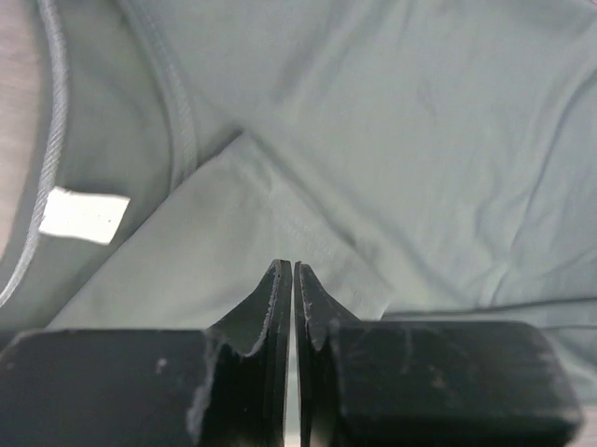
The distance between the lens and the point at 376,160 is 22.7 cm.
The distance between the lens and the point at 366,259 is 24.0 cm.
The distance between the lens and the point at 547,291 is 32.5 cm.
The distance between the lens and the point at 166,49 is 17.0 cm.
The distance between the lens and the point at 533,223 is 29.8 cm.
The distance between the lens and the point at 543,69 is 26.5 cm.
